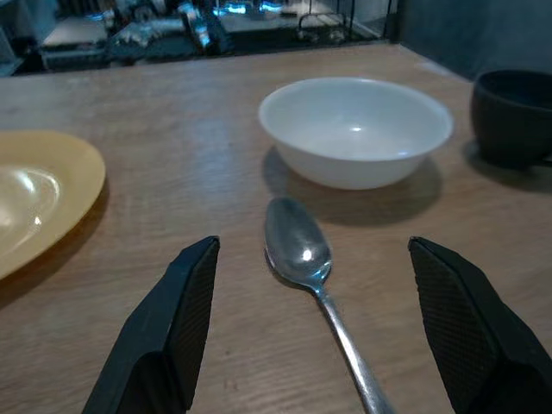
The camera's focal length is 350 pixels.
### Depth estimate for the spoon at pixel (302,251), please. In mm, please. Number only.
200

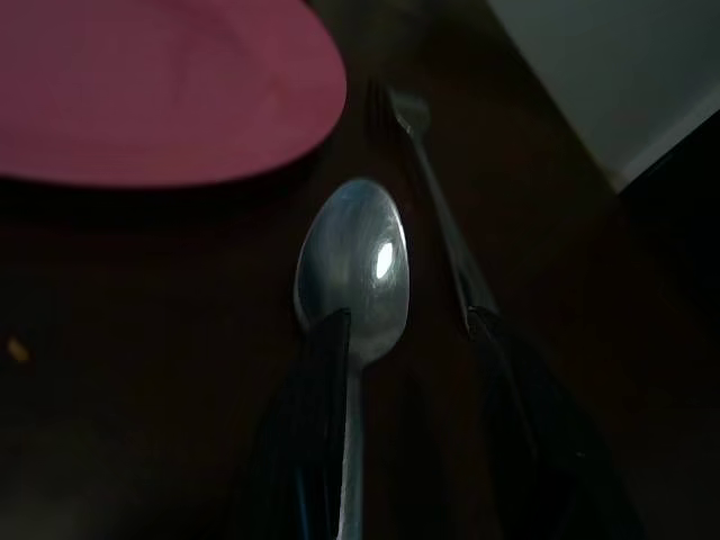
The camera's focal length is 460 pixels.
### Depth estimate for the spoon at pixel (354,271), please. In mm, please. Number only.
130

